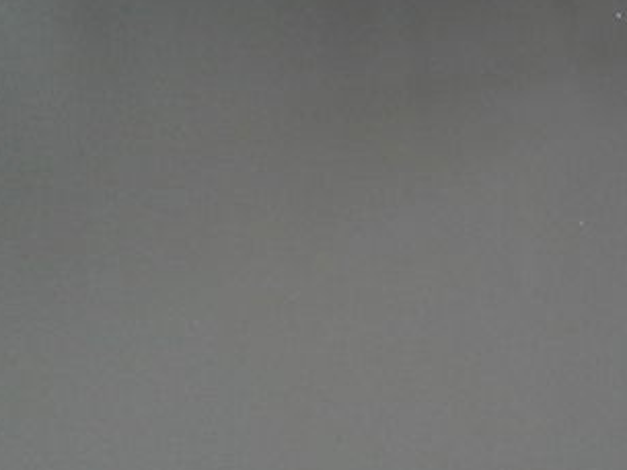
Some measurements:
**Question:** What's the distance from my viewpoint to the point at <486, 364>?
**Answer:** I'd estimate 0.328 m.

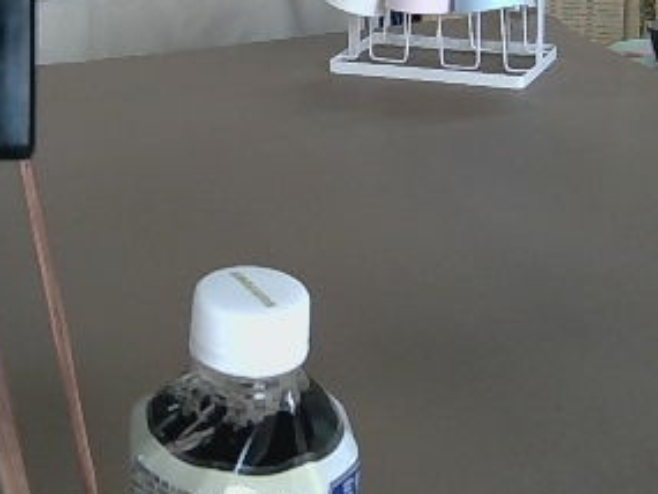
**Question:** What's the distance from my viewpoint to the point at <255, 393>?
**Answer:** I'd estimate 0.281 m.

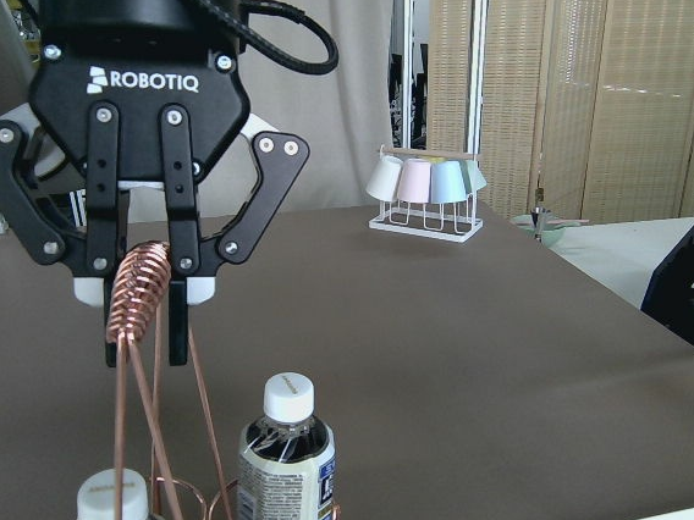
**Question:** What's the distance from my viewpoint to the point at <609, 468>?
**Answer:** I'd estimate 0.577 m.

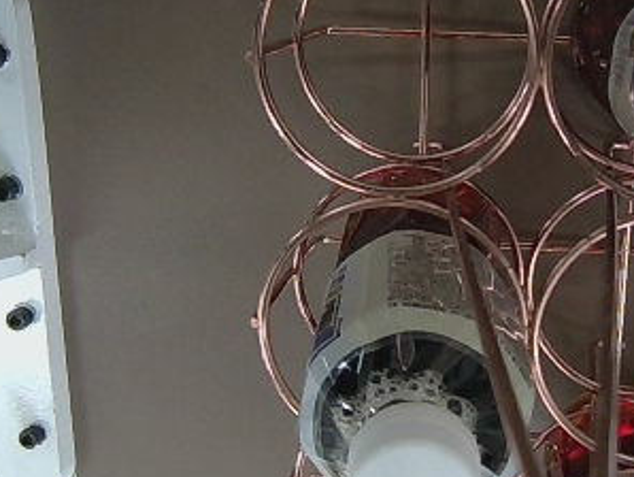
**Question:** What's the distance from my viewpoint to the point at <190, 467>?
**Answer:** I'd estimate 0.503 m.

